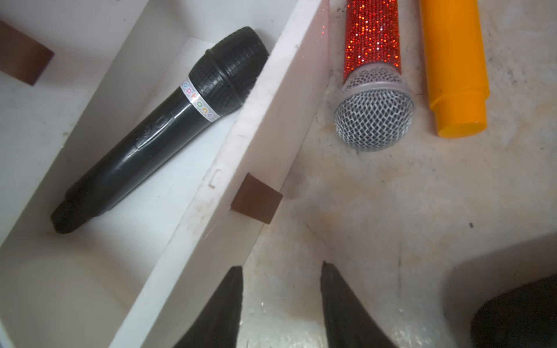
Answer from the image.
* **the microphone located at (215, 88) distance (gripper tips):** 13.8 centimetres
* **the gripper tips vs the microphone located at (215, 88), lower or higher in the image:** lower
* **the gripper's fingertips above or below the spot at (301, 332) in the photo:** above
